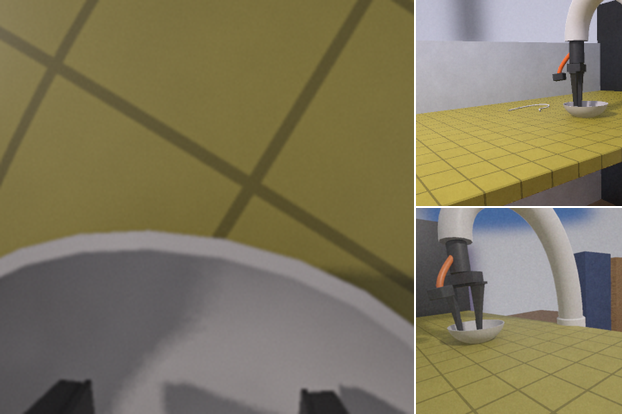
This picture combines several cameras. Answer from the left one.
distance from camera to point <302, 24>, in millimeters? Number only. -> 106
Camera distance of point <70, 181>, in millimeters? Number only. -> 119
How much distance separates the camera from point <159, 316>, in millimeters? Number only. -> 114
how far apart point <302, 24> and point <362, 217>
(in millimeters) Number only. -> 50
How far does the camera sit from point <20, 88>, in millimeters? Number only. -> 117
